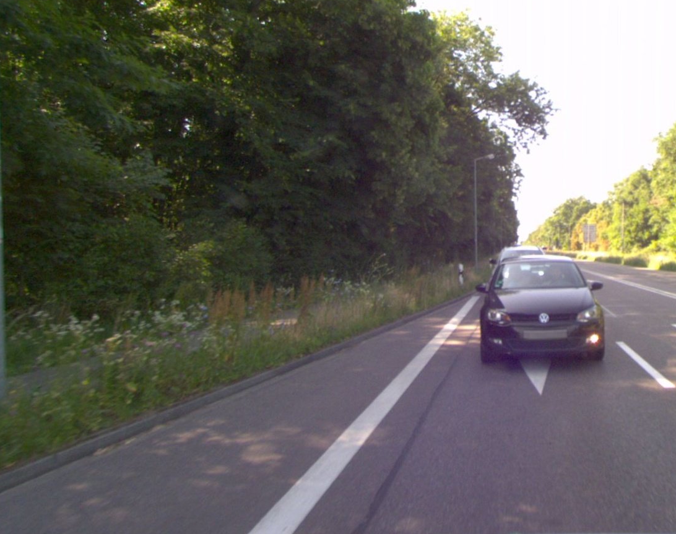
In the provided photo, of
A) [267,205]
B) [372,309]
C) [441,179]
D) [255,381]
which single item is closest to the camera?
[255,381]

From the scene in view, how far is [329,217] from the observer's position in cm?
1897

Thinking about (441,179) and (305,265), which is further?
(441,179)

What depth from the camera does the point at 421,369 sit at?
802cm

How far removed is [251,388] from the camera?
7448 mm

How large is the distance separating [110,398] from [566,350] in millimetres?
4889

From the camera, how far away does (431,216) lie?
30429 mm

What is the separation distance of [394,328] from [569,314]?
17.5 ft

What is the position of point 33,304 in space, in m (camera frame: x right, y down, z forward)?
(-5.08, 0.65, 12.28)

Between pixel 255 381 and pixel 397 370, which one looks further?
pixel 397 370

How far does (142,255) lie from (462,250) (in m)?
49.4

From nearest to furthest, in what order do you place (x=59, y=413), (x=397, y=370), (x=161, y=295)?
(x=59, y=413)
(x=397, y=370)
(x=161, y=295)

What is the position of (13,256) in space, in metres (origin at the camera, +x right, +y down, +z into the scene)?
(-4.91, -0.19, 11.17)

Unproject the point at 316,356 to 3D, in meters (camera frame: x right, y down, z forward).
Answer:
(-0.23, 1.34, 9.02)

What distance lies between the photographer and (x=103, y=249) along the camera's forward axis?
38.4ft

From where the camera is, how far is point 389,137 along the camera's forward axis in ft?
55.4

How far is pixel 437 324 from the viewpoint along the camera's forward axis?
12608 mm

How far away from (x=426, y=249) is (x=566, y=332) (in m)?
29.4

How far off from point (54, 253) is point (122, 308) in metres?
1.59

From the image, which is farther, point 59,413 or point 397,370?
point 397,370

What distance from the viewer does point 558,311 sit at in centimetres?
691

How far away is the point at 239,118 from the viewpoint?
17121 mm

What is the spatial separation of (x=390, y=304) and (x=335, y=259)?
10.1m
